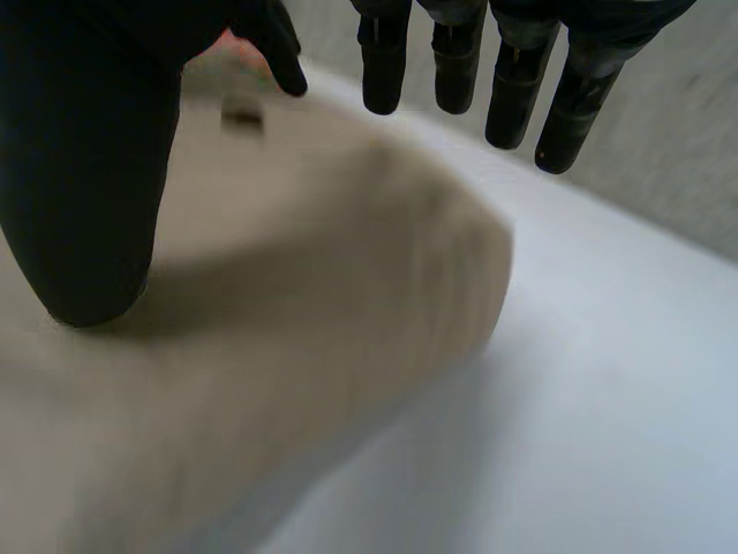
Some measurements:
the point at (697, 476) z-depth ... 20.4 centimeters
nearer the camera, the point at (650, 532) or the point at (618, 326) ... the point at (650, 532)
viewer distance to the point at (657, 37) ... 47.8 centimeters
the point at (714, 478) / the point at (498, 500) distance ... 11.7 centimeters
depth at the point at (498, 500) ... 16.9 centimeters
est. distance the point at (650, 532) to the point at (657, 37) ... 50.6 centimeters
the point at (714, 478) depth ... 20.7 centimeters
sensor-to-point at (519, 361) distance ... 24.1 centimeters
